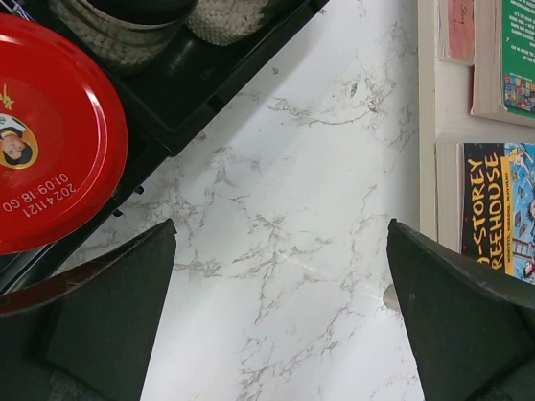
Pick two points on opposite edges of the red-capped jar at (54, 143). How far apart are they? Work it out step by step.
Real size ≈ 6.0 cm
Edge pixels: (54, 33), (54, 241)
Size in pixels = 241 - 33 = 208 px
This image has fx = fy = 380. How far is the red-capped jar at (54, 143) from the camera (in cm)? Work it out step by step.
Depth = focal length · real size / size in pixels = 380 · 6.0 / 208 = 11.0 cm
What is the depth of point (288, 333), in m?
0.306
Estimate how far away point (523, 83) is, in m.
0.308
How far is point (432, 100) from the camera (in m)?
0.299
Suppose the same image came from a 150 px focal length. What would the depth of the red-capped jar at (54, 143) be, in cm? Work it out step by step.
Depth = focal length · real size / size in pixels = 150 · 6.0 / 208 = 4.3 cm
